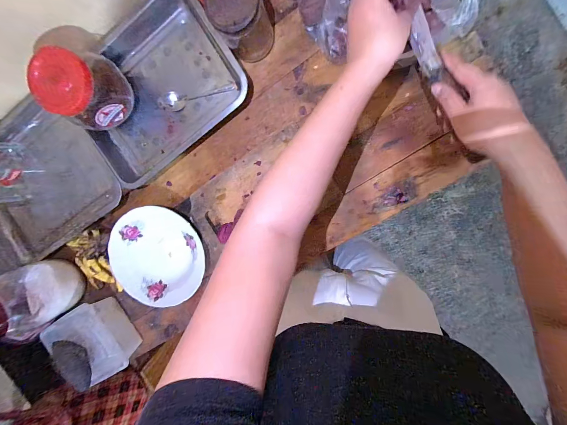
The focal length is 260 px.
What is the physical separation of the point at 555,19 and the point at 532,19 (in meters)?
0.071

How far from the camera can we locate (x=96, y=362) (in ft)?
1.828

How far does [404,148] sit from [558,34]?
1.104 meters

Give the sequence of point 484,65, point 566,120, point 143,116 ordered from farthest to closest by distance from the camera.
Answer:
point 566,120 > point 143,116 > point 484,65

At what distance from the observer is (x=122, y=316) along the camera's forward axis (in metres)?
0.610

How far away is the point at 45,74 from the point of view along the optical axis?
422 mm

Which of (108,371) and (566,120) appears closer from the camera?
(108,371)

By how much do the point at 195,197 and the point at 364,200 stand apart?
1.137 ft

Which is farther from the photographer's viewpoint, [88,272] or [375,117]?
[88,272]

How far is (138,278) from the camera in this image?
0.577 m

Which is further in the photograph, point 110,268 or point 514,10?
point 514,10

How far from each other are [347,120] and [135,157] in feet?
1.555

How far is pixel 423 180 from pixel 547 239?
0.812 ft

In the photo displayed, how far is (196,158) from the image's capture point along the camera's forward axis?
55.6 cm

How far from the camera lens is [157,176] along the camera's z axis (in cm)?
56.1

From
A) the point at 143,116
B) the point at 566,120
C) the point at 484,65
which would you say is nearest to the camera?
the point at 484,65

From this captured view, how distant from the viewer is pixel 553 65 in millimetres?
1039

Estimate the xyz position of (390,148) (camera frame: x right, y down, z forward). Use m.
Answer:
(0.205, -0.122, 0.501)

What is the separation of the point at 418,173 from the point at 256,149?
0.313m

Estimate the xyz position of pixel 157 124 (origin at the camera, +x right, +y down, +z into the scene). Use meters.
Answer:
(-0.261, -0.183, 0.544)

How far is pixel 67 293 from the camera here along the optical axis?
0.564 metres

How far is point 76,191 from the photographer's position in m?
0.645

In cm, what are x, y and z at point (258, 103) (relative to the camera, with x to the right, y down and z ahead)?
(-5.0, -21.7, 52.2)
